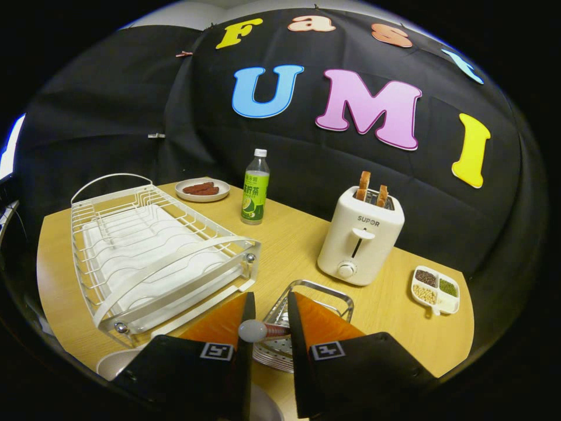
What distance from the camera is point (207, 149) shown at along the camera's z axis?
781mm

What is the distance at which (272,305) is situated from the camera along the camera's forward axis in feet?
0.82

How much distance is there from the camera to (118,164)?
0.66 m

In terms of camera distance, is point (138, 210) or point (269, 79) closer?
point (138, 210)

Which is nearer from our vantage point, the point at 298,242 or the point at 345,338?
the point at 345,338

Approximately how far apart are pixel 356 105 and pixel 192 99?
0.76m

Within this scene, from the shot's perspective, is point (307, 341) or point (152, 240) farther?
point (152, 240)

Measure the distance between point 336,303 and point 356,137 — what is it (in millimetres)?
539

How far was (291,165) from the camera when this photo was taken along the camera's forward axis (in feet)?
2.14

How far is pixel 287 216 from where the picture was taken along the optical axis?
0.55 metres

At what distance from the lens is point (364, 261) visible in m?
0.28

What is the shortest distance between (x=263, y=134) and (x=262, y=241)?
471mm

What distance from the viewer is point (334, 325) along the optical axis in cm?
8.6

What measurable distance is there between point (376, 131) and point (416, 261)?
459 mm

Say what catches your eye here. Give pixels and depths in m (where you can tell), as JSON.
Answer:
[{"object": "white toaster", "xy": [360, 237], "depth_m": 0.260}, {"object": "green drink bottle", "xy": [255, 190], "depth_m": 0.428}, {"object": "spoon", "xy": [253, 330], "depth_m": 0.077}, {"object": "pale plate", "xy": [112, 362]}, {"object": "metal wire basket", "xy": [324, 294]}, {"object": "wooden table", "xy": [397, 310], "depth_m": 0.251}]

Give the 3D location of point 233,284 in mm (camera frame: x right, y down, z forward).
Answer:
(-73, 132, 272)

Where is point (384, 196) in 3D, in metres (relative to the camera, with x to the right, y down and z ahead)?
(0.184, -0.031, 0.302)

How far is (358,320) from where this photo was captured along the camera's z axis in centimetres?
23.4
